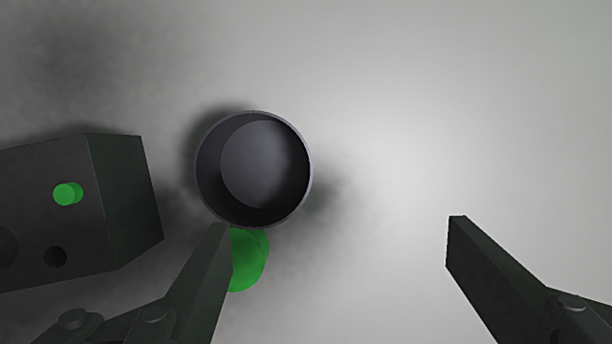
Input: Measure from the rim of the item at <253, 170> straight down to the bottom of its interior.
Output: Roughly 5.8 cm.
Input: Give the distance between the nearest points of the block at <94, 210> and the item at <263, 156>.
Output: Roughly 4.3 cm.
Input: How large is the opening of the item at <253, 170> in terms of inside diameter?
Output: Roughly 5.5 cm.
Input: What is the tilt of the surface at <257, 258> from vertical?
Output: Roughly 90°.
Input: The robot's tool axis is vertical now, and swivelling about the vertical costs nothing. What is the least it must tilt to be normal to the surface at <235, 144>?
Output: Roughly 0°.
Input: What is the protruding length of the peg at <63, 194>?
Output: Roughly 0.7 cm.
